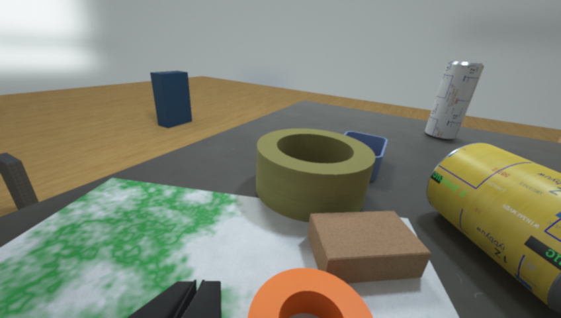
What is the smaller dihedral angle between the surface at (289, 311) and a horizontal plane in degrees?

Roughly 90 degrees

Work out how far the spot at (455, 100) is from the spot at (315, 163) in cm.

Roughly 36.0 cm

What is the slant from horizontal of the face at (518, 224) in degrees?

Roughly 71 degrees

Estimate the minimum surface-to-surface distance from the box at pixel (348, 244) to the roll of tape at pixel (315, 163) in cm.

Roughly 1.5 cm

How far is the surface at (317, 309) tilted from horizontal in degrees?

Roughly 90 degrees

